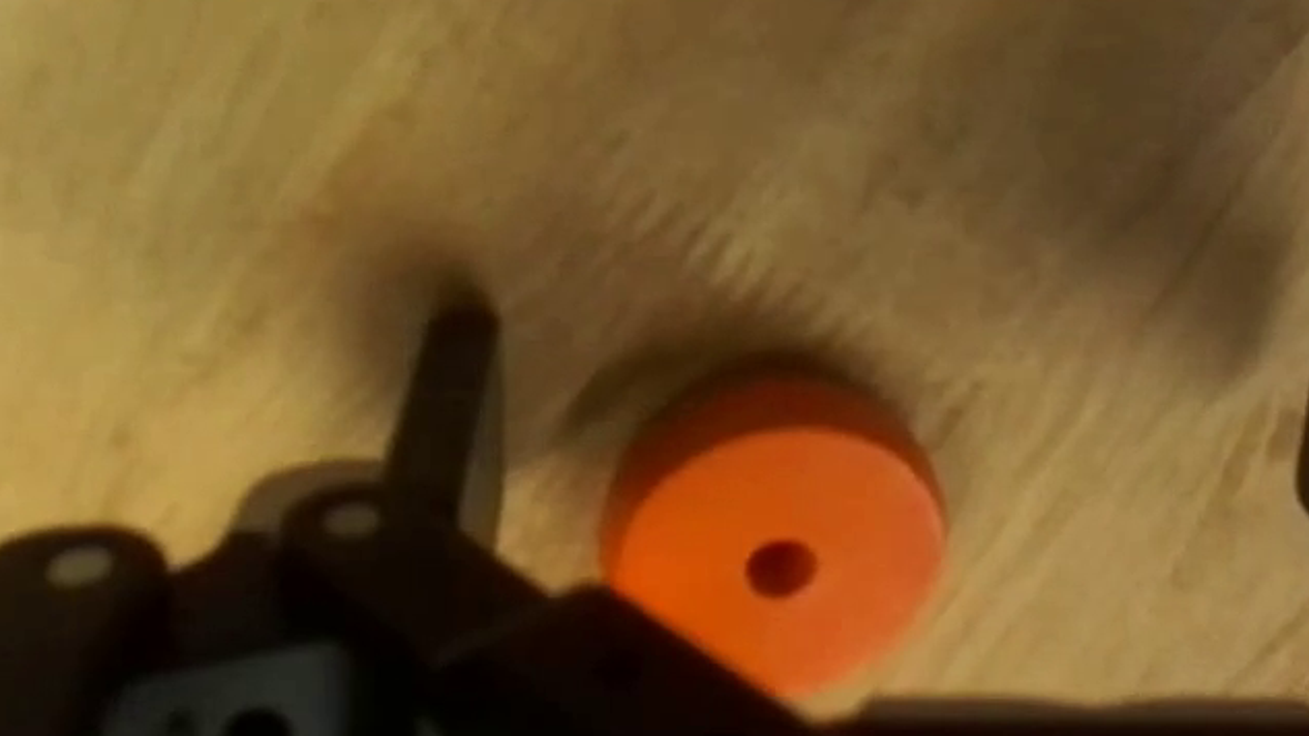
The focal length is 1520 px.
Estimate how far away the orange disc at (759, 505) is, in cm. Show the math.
Physical span ≈ 3.5 cm
Endpoints: (648, 431), (916, 610)
Span in the image = √((916 − 648)² + (610 − 431)²) = 322 px
Depth = focal length × physical span ÷ span in the image = 1520 × 3.5 ÷ 322 = 16.5 cm
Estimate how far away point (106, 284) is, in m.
0.150
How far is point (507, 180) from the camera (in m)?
0.150
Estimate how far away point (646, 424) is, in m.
0.163
